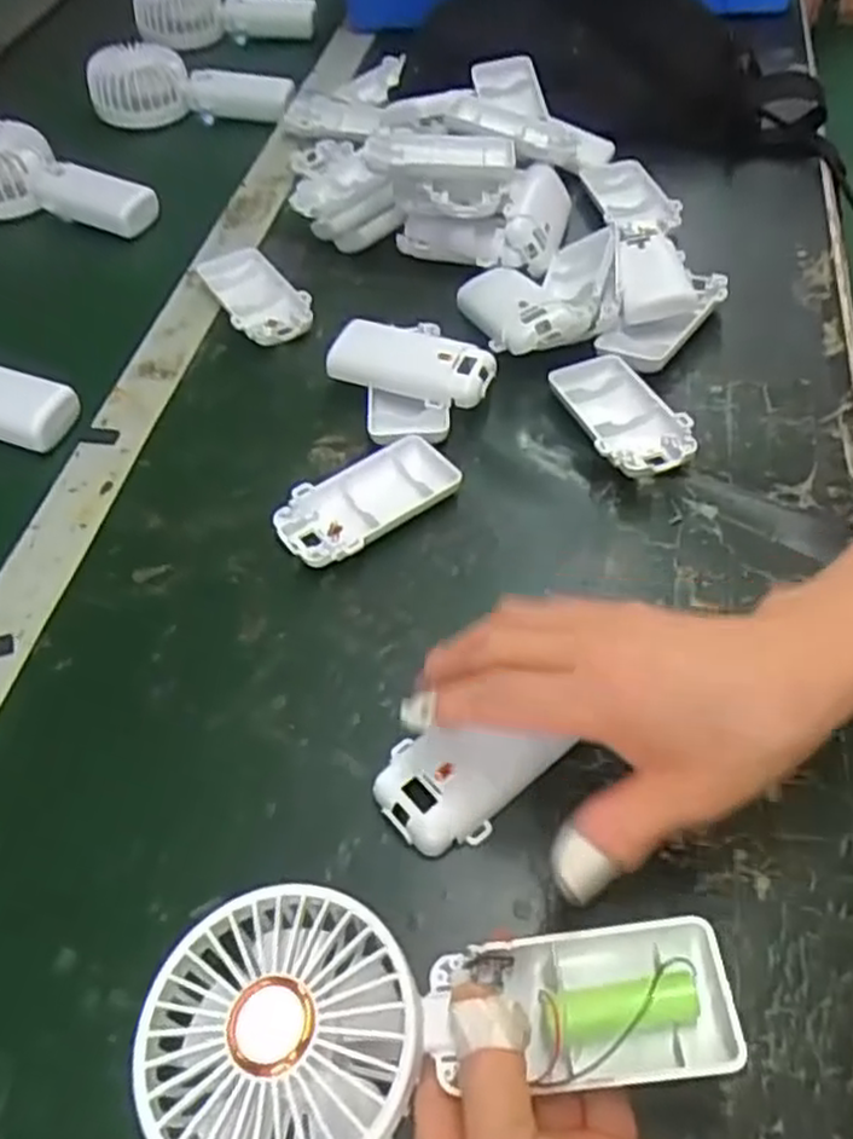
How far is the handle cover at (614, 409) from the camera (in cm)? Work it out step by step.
Opposite edges: (562, 367), (680, 466)
True span: about 8.3 cm
Apparent span = sqrt((680 - 562)^2 + (466 - 367)^2) = 154 px
Focal length: about 830 px
Depth = focal length * true span / apparent span = 830 * 8.3 / 154 = 44.7 cm
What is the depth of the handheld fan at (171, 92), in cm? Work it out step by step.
Opposite edges: (87, 85), (294, 85)
True span: about 18.7 cm
Apparent span = 294 - 87 = 207 px
Depth = focal length * true span / apparent span = 830 * 18.7 / 207 = 75.0 cm
